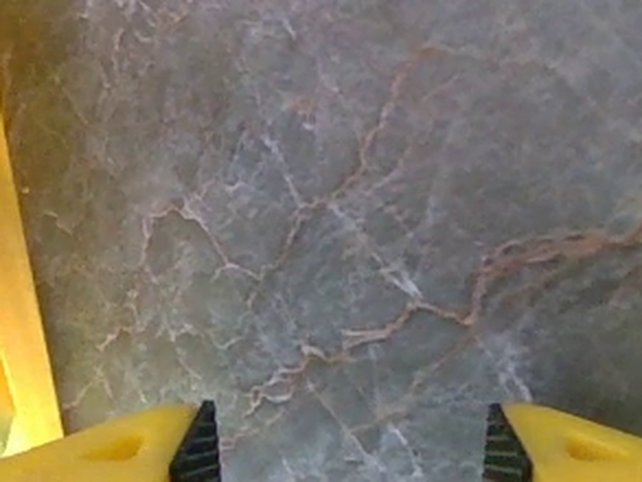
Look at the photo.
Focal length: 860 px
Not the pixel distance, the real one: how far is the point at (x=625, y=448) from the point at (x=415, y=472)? 2 in
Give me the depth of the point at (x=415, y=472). 5 in
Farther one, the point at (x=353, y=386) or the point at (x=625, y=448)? the point at (x=353, y=386)
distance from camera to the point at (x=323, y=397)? 5 in
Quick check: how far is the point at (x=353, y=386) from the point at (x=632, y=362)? 2 in
